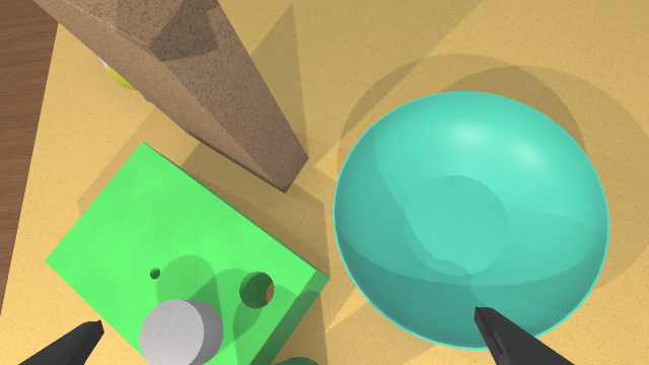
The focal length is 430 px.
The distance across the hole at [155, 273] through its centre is 1 cm.
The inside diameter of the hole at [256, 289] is 3 cm.
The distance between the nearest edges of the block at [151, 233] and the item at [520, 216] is 2 cm.
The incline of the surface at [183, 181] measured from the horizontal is 0°.
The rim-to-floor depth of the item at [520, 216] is 6 cm.
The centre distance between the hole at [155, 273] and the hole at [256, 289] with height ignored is 9 cm.
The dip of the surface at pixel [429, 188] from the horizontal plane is 1°.
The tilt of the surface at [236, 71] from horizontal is 90°.
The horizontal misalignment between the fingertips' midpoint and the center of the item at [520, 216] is 12 cm.
